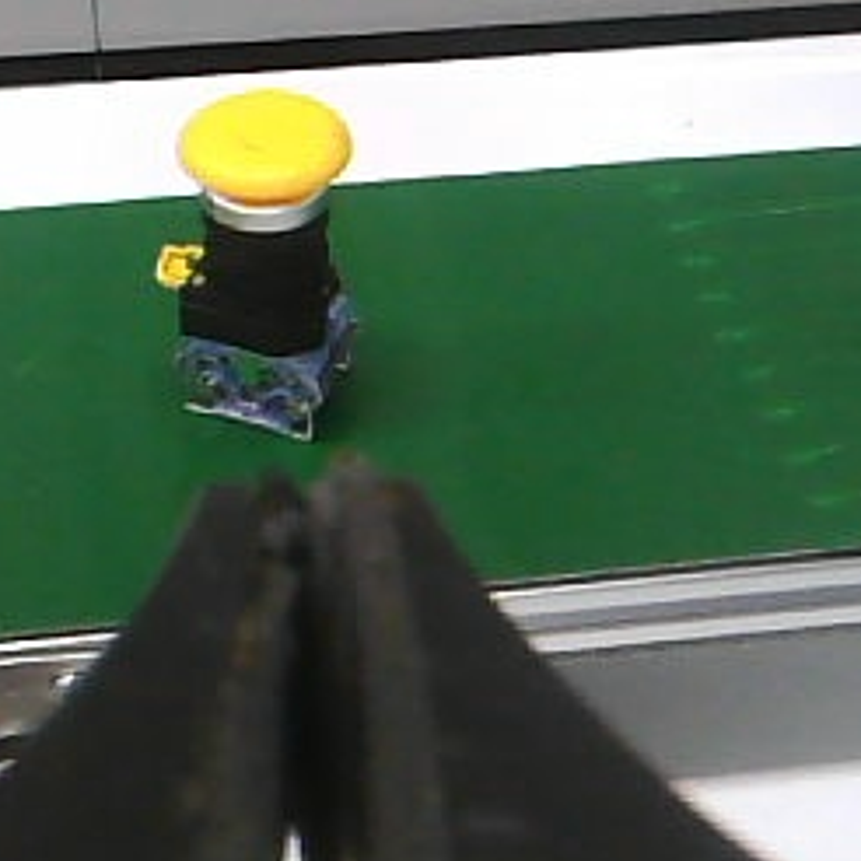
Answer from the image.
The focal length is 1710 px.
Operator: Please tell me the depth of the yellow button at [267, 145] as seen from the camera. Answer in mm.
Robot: Its depth is about 368 mm.
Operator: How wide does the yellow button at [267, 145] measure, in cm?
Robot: My estimate is 3.7 cm.
